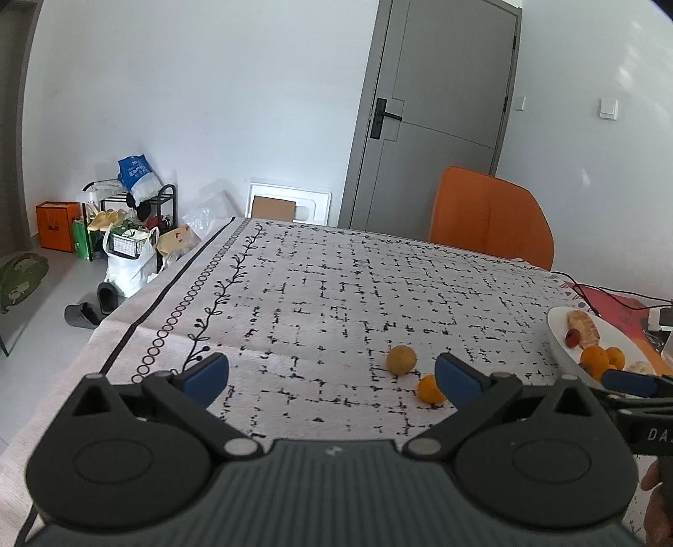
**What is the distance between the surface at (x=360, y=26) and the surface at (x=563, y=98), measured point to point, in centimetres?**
110.9

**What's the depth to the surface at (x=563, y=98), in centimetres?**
98.2

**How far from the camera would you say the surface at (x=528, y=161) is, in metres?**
1.320

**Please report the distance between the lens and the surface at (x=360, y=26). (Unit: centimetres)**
127.6

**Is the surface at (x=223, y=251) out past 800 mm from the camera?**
No.

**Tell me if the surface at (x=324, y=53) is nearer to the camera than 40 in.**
No.

